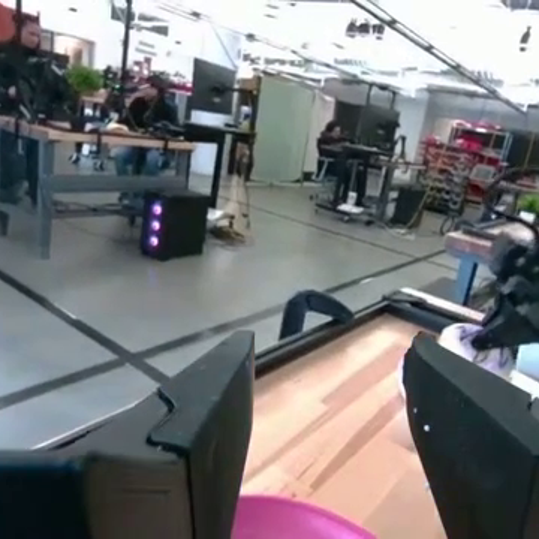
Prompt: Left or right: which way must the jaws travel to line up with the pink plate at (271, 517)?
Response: left

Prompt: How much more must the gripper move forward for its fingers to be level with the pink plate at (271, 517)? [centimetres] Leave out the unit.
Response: 15.5

